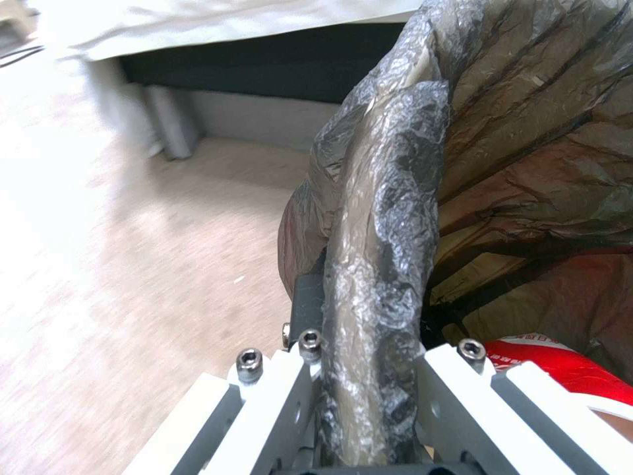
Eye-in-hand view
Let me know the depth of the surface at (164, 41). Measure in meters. That's 0.495 m.
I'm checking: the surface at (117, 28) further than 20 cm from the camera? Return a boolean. true
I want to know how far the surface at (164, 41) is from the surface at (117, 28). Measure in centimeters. Somewhere around 7.4 cm.
